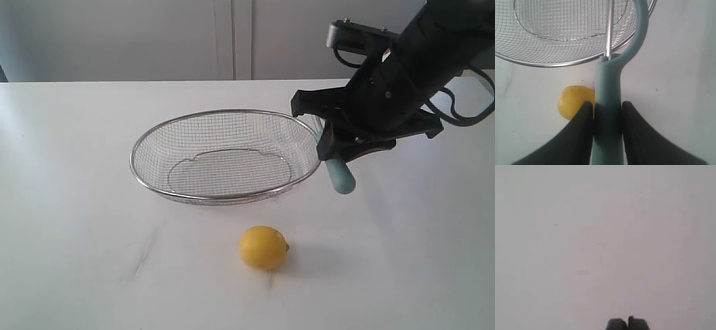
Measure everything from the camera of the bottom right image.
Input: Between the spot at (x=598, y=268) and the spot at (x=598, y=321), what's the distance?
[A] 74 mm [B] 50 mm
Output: B
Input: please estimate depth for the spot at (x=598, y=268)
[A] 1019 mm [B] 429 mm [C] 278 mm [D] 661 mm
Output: C
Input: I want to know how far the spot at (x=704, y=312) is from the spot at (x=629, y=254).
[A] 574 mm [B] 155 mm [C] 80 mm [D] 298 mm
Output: C
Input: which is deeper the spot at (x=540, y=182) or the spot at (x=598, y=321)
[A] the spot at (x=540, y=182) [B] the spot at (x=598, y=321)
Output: A
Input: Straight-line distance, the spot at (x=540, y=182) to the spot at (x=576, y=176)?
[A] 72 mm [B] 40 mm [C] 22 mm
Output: B
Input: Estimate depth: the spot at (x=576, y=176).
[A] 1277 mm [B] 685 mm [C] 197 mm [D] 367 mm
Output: D
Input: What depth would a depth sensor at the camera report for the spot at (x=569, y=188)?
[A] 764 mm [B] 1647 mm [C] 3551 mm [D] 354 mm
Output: D
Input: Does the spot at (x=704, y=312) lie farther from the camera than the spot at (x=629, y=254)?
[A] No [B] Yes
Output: A
